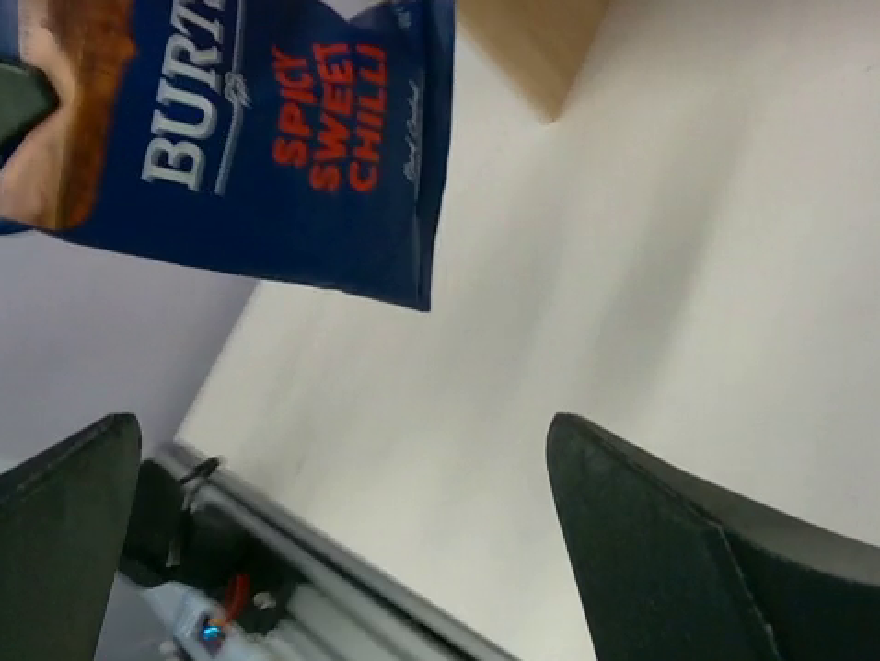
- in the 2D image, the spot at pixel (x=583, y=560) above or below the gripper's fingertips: Below
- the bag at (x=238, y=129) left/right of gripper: Left
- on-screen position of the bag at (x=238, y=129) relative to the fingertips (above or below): Above
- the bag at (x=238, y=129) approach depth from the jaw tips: 13 cm
